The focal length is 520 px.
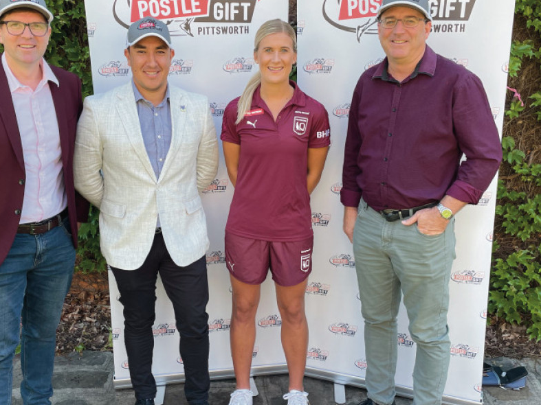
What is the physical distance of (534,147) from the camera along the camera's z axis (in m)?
3.76

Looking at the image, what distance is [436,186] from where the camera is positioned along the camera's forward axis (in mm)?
2533

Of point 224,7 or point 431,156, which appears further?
point 224,7

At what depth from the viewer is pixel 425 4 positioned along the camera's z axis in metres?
2.44

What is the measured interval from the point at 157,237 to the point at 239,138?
69cm

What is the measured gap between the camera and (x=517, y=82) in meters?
3.67

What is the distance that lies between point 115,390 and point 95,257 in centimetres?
107

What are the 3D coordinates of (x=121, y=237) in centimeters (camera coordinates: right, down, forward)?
(-77, 18, 266)

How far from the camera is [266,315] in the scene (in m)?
3.45

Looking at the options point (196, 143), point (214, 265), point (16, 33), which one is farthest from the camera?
point (214, 265)

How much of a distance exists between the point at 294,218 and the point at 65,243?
1196 mm

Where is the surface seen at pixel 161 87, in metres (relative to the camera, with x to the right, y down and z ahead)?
(-0.57, -0.60, 2.66)

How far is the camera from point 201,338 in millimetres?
2914

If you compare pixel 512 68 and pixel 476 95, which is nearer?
pixel 476 95

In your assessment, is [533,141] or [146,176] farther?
[533,141]

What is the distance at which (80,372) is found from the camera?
3.53 m

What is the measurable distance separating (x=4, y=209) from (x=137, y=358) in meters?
1.14

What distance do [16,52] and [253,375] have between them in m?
2.43

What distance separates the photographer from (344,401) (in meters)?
3.29

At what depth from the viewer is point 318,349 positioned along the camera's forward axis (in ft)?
11.4

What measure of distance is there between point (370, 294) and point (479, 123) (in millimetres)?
1051

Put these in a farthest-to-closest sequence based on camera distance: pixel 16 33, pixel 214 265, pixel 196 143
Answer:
1. pixel 214 265
2. pixel 196 143
3. pixel 16 33

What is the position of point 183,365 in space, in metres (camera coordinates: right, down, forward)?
(-0.55, 1.03, 3.28)
